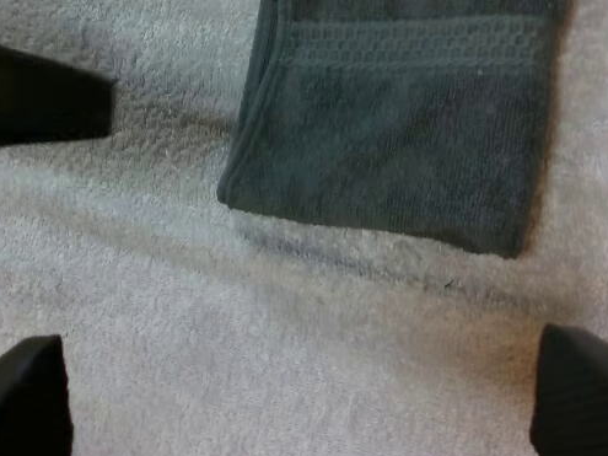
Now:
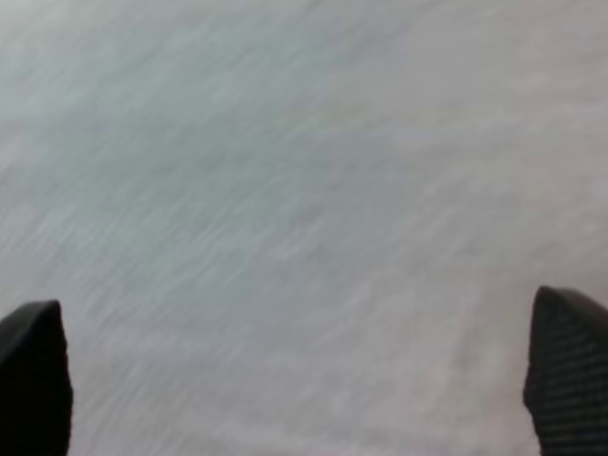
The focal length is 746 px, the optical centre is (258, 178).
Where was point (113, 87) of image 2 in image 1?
out of view
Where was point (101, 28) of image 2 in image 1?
out of view
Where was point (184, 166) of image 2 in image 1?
out of view
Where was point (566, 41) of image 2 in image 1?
out of view
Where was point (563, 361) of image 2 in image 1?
on the gripper
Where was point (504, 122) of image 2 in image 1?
out of view
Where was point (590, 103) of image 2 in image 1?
out of view
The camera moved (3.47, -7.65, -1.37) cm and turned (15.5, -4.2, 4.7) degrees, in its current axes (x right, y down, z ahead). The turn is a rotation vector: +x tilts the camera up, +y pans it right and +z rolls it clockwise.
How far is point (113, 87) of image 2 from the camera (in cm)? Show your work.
In image 1: out of view, so can't triangulate
Depth: about 54.3 cm
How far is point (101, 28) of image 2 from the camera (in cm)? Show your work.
In image 1: out of view, so can't triangulate
Depth: about 57.0 cm
